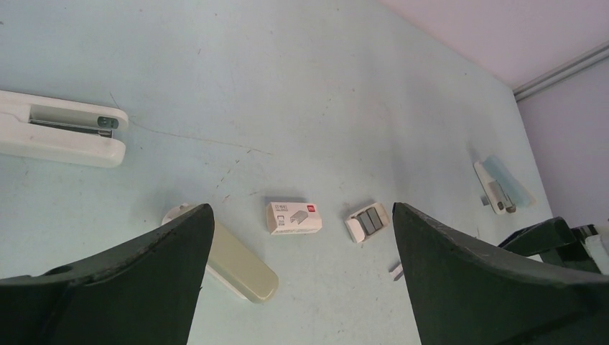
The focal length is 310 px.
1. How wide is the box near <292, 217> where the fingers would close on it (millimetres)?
31
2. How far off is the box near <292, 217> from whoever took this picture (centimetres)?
31.3
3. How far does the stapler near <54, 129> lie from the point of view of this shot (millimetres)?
223
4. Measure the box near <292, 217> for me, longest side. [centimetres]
5.7
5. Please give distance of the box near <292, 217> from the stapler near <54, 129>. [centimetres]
20.7
